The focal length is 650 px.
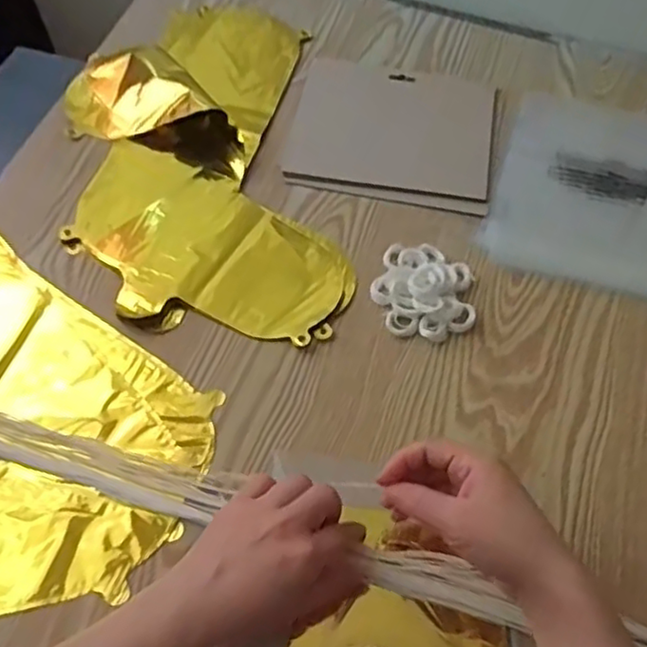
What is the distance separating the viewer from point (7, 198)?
63.2 cm

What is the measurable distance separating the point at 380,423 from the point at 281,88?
399 mm

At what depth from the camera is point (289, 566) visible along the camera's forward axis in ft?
1.188

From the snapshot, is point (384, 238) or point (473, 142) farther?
point (473, 142)

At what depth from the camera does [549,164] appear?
65.0 centimetres

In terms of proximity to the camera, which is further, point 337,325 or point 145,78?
point 145,78

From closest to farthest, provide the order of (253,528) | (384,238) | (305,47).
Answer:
(253,528) < (384,238) < (305,47)

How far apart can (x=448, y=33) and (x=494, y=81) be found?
9.2cm

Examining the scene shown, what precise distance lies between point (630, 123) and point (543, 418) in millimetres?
363

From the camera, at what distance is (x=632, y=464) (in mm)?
466

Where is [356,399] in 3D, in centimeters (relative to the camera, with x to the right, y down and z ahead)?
(2.7, 6.1, 50.4)

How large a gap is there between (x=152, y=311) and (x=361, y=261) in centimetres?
18.2

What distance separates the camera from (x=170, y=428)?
493 mm

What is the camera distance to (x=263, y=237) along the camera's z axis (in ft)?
1.964

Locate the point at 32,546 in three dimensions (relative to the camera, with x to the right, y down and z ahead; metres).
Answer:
(-0.196, 0.153, 0.441)

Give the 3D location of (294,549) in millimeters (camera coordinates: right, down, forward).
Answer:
(-16, 131, 364)

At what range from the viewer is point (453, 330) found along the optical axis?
1.756 feet

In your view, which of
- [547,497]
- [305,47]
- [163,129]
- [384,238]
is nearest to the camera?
[547,497]

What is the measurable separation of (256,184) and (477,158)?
0.709 ft

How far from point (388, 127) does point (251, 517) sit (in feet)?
1.482

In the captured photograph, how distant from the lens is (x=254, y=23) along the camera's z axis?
781 millimetres

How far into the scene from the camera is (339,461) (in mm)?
473

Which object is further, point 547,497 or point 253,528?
point 547,497
